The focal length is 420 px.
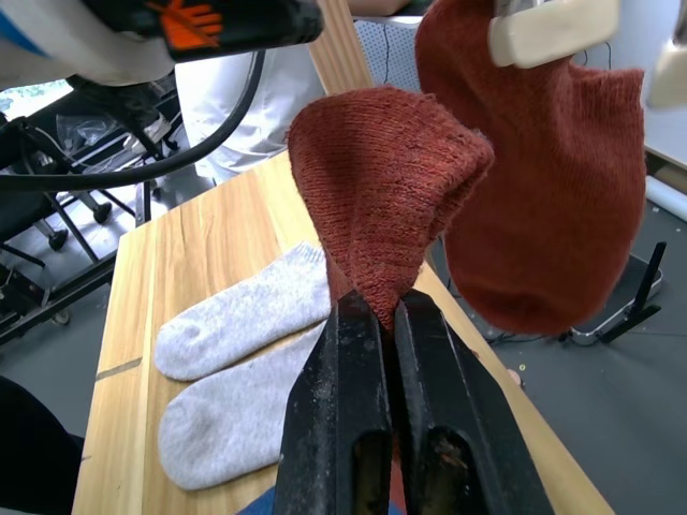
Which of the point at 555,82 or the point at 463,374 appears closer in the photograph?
the point at 463,374

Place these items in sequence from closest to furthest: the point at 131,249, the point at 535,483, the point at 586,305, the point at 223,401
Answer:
1. the point at 535,483
2. the point at 586,305
3. the point at 223,401
4. the point at 131,249

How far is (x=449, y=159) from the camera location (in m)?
0.09

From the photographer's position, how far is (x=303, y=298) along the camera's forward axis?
330 millimetres

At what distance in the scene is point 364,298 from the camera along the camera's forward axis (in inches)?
3.54

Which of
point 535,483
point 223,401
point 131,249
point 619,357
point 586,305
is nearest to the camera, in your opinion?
point 535,483

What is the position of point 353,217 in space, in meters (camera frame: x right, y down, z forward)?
(0.002, -0.009, 0.099)

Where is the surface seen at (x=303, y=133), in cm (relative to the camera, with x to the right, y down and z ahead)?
(-1.0, -3.1, 10.6)

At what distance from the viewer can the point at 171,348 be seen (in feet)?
1.11

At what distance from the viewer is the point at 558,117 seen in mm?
122

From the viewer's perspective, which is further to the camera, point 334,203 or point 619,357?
point 619,357

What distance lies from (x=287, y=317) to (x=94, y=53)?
0.25m

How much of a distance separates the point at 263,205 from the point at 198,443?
0.855 feet

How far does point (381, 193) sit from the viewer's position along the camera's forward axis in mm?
94

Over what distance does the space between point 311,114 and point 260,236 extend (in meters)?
0.33

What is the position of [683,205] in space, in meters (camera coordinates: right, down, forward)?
(0.808, -0.121, 0.979)

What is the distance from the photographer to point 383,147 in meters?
0.10

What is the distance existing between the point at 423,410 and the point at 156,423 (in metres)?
0.31

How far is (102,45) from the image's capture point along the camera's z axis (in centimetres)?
9.6

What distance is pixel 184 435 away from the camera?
0.924ft

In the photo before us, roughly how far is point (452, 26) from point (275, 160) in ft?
1.42

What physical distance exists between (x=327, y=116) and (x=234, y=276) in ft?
1.03

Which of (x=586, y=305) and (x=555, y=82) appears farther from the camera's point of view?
(x=586, y=305)
